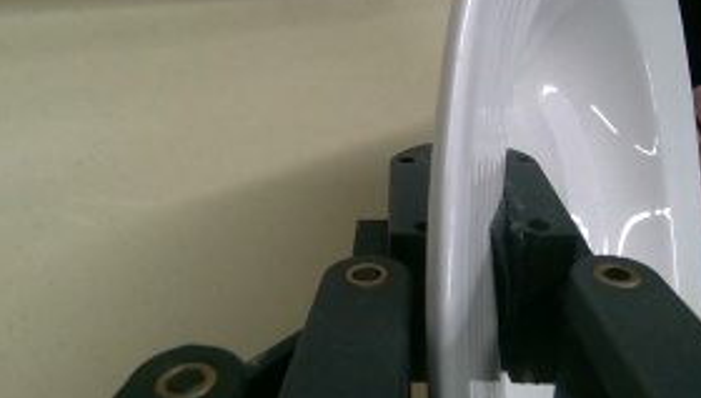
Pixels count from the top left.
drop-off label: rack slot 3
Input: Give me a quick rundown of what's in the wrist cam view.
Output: A dark two-jaw gripper has the rim of a glossy white dish, like a plate or shallow bowl, pinched between its jaws. The dish is tilted on edge on the right side of the view. Behind it is a plain beige surface with a soft shadow on it.
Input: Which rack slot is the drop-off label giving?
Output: slot 3
Input: What depth does the camera see the plate near (572, 73) at?
Output: 170 millimetres
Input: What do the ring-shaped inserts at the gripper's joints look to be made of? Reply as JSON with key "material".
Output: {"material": "brass- or bronze-coloured metal"}
